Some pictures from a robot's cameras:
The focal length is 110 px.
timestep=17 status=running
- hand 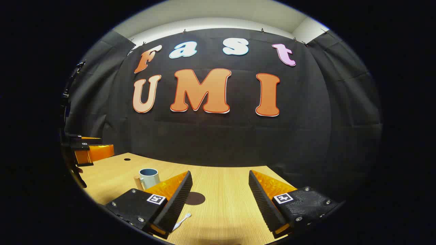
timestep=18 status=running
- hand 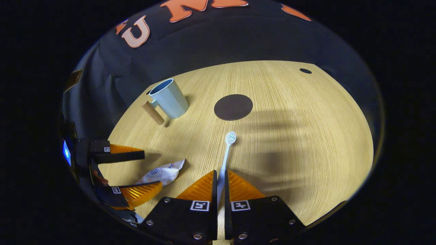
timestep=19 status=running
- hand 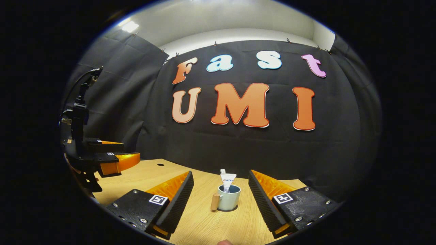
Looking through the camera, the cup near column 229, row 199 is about 246 millimeters away.
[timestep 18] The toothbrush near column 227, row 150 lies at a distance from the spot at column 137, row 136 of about 292 millimeters.
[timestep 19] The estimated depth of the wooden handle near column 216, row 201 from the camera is 229 millimeters.
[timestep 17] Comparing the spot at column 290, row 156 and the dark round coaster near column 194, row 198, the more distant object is the spot at column 290, row 156.
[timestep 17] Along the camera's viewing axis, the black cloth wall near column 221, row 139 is 605 millimeters out.
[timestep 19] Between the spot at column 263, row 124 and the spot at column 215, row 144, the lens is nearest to the spot at column 263, row 124.
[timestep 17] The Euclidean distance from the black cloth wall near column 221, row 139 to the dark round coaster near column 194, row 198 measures 387 millimeters.
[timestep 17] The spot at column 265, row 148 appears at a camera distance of 589 millimeters.
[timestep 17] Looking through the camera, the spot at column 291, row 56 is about 528 millimeters away.
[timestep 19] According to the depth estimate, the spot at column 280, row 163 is 509 millimeters from the camera.
